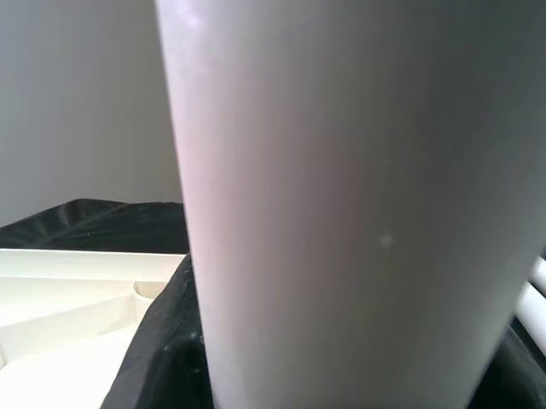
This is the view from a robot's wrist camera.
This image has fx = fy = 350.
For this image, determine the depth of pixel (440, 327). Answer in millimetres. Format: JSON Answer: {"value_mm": 56}
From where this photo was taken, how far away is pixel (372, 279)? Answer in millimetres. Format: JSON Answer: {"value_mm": 51}
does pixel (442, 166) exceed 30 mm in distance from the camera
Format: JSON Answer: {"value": true}
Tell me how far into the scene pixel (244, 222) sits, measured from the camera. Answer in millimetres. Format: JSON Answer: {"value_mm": 53}
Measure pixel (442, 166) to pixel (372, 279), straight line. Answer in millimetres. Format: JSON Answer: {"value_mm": 19}
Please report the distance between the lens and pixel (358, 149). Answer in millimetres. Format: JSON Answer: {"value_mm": 44}
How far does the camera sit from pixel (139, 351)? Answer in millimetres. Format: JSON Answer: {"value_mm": 60}
